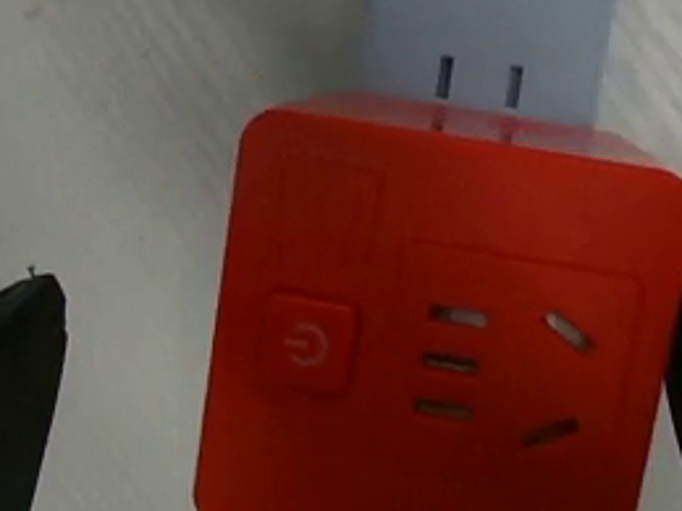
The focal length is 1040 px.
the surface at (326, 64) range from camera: 21.4 cm
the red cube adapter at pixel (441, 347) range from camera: 13.3 cm
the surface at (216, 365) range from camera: 13.8 cm
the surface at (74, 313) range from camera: 23.2 cm
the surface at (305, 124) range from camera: 13.1 cm
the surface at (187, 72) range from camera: 21.8 cm
